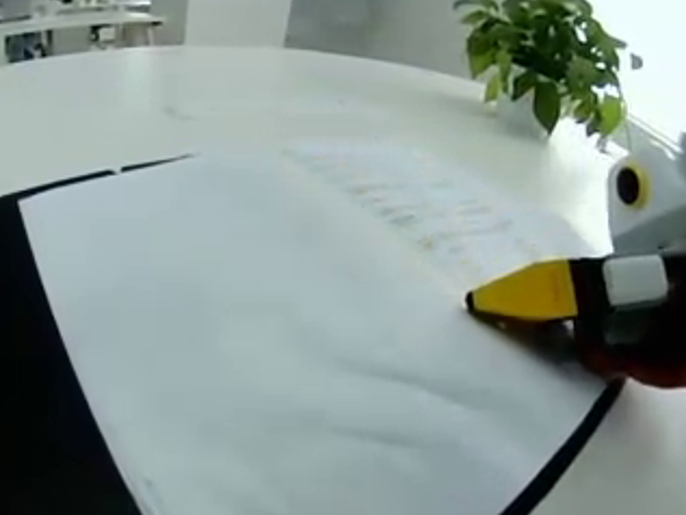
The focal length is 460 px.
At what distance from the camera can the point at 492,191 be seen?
415mm

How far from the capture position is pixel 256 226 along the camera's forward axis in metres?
0.25

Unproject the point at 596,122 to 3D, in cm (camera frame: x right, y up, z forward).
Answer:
(56.2, 32.1, 86.8)

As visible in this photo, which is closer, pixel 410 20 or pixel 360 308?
pixel 360 308

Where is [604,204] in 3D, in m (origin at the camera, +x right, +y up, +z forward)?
(0.378, 0.093, 0.579)

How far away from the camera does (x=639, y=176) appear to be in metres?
0.22

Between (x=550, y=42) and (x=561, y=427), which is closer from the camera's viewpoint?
(x=561, y=427)

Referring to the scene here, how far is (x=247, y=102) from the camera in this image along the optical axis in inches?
20.31

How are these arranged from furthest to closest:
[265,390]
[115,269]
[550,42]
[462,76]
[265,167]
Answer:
[462,76], [550,42], [265,167], [115,269], [265,390]

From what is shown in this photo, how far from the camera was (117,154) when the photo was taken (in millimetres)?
323

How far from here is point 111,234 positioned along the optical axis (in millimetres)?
223

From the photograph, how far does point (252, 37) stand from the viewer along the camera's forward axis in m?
2.74

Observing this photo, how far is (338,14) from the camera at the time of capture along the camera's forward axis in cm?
310.8

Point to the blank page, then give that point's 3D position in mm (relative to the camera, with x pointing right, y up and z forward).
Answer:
(284, 353), at (-23, -38, 176)

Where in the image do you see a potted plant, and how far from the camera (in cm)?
(548,48), 76.7 cm

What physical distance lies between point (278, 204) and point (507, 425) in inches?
7.18

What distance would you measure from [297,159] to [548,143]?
2.311 feet

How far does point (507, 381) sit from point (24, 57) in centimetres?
470.6

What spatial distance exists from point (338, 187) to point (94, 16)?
8.465ft
